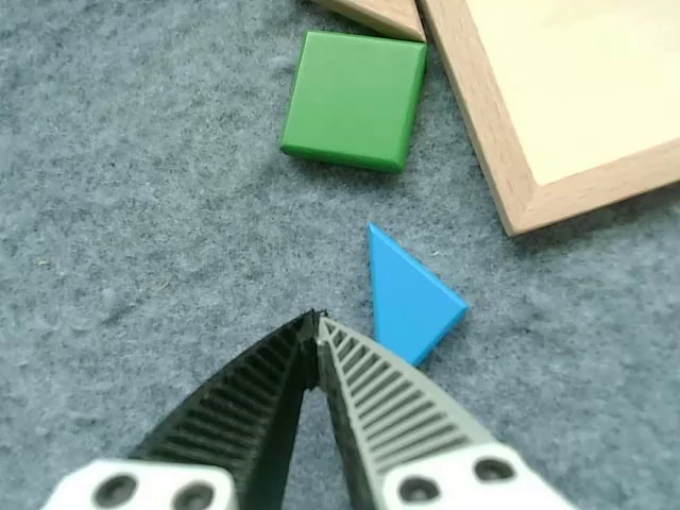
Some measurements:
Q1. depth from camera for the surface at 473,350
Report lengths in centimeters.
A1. 13.1

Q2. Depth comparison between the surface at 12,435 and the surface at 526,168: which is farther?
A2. surface at 12,435

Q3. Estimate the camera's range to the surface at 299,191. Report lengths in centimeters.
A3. 14.3

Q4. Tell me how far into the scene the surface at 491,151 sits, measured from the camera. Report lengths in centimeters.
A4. 12.6

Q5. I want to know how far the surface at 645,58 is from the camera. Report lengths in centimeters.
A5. 12.7

